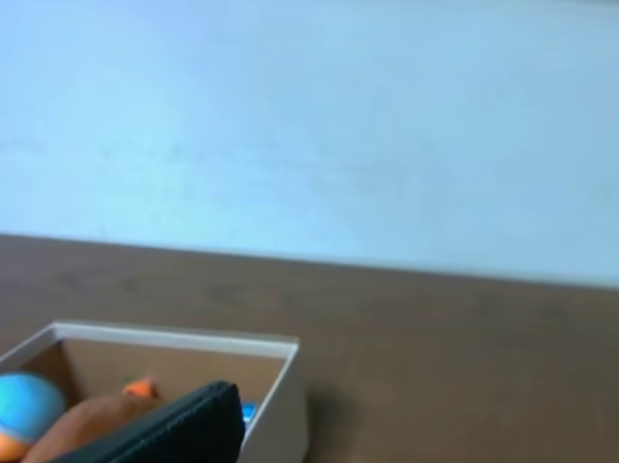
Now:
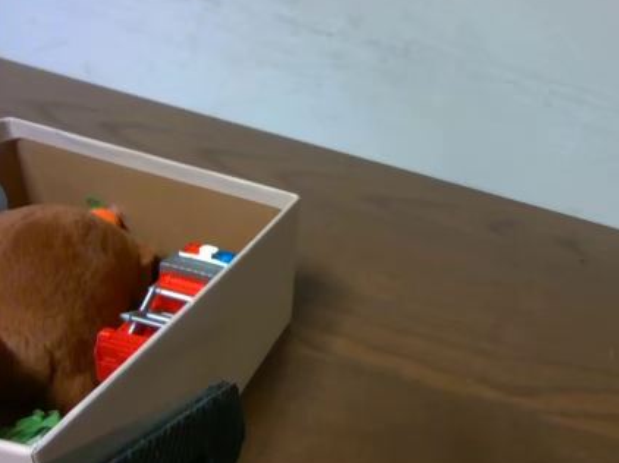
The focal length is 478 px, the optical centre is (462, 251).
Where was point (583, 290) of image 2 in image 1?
[570, 359]
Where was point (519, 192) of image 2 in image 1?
[502, 270]
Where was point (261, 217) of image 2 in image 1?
[271, 369]
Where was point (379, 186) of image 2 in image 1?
[372, 291]
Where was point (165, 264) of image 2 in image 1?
hidden
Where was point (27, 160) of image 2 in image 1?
[70, 353]
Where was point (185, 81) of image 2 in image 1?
[187, 225]
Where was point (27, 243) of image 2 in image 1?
[85, 440]
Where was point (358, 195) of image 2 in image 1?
[355, 305]
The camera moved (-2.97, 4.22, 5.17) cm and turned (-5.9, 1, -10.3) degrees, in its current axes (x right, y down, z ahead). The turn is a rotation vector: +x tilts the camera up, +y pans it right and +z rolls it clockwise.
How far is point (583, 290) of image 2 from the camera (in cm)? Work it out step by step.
In image 1: (570, 359)
Lens distortion: small
Without the rotation = (570, 359) rotated by (5.9, -1, 10.3) degrees = (543, 325)
Disparity in x = 543 - 583 = -40 px
Pixels from centre = 543 - 462 = 81 px
Depth = (focal length × move right - pixels from centre × move ahead) / disparity = (478 × (-2.97) - 81 × 5.17) / (-40) = (-1419.66 - 418.77) / (-40) = -1838.43 / (-40) = 46.0 cm
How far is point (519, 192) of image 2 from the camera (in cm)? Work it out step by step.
In image 1: (502, 270)
Lens distortion: small
Without the rotation = (502, 270) rotated by (5.9, -1, 10.3) degrees = (494, 227)
Disparity in y = 227 - 192 = 35 px
Pixels from centre = 227 - 251 = -24 px
Depth = (focal length × move down - pixels from centre × move ahead) / disparity = (478 × 4.22 - (-24) × 5.17) / 35 = (2017.16 - (-124.08)) / 35 = 2141.24 / 35 = 61.2 cm
